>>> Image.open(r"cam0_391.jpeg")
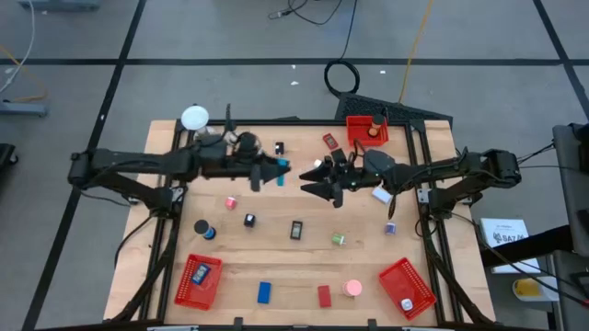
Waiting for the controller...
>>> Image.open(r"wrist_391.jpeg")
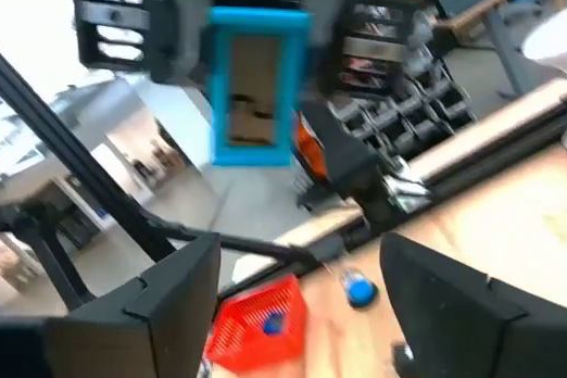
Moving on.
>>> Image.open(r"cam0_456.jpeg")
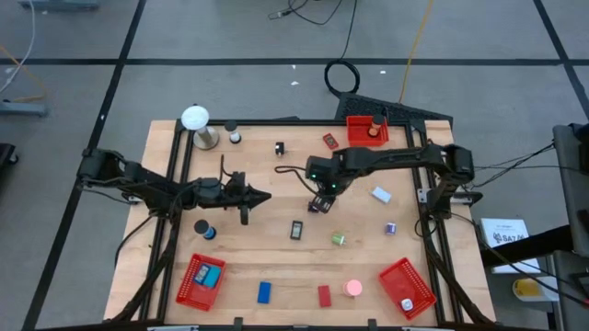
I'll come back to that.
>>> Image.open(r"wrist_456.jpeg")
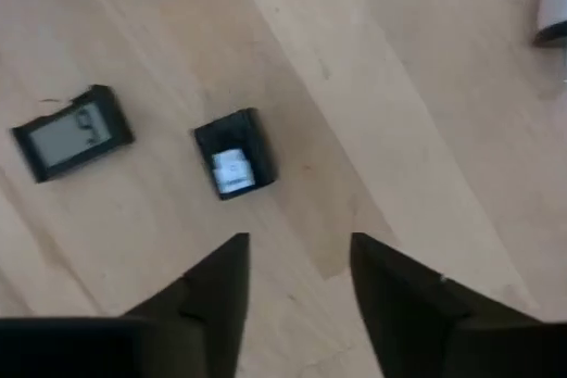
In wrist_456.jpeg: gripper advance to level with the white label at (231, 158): 6.5 cm
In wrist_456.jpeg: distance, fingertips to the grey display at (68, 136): 15.9 cm
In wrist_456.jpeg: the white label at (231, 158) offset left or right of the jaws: 2.6 cm left
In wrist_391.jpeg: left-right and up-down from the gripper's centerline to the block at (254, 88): 1.5 cm left / 4.3 cm up
